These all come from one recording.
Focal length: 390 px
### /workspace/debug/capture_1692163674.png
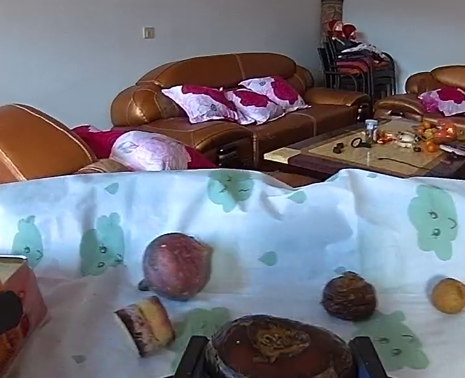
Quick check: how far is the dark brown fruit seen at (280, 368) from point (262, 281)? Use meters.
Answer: 0.21 m
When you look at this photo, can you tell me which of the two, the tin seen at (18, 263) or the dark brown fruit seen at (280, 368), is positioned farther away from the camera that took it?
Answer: The tin
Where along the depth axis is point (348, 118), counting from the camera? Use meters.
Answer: 3.24 m
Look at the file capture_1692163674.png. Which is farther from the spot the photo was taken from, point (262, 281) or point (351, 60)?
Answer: Point (351, 60)
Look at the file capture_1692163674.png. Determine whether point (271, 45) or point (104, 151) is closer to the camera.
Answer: Point (104, 151)
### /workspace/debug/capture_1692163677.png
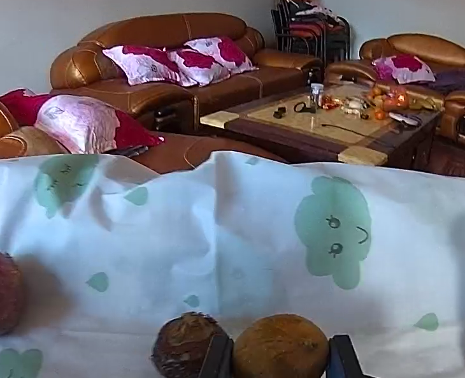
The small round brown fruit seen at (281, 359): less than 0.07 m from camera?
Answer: No
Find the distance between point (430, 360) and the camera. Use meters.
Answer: 0.17 m
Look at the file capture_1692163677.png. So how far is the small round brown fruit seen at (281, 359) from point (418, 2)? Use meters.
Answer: 4.31 m
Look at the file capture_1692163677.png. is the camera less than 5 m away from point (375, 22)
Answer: Yes
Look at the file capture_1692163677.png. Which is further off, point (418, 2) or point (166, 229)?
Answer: Point (418, 2)
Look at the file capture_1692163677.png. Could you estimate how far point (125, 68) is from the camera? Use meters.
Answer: 2.26 m
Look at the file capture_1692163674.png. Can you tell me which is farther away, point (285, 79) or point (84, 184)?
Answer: Point (285, 79)
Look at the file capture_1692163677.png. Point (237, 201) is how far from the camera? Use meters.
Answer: 0.22 m
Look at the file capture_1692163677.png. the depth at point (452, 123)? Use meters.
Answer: 2.71 m
